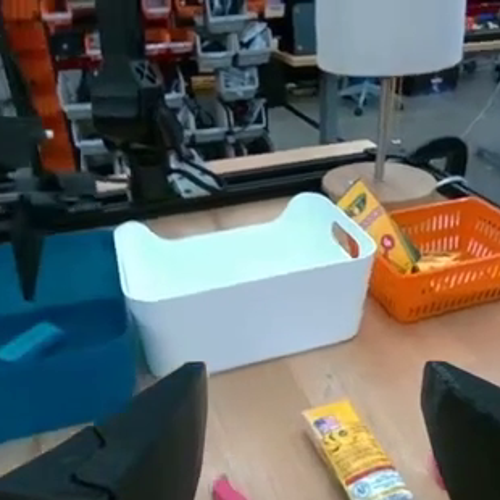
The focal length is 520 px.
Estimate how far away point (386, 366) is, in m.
0.407
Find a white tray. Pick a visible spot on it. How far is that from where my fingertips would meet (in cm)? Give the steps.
Where the fingertips would meet: pixel (315, 380), depth ≈ 10.9 cm
White tray: pixel (247, 291), depth ≈ 37.1 cm
Ahead = object depth - fingertip depth = 37.1 - 10.9 = 26.2 cm
Right of the fingertips ≈ -2.3 cm
Down from the fingertips ≈ -1.9 cm
Distance = √(ahead² + right² + down²) = √(26.2² + (-2.3)² + (-1.9)²) = 26.4 cm
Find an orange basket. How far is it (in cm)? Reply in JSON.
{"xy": [463, 242], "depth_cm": 54.0}
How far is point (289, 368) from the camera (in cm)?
41.0
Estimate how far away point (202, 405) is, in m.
0.098
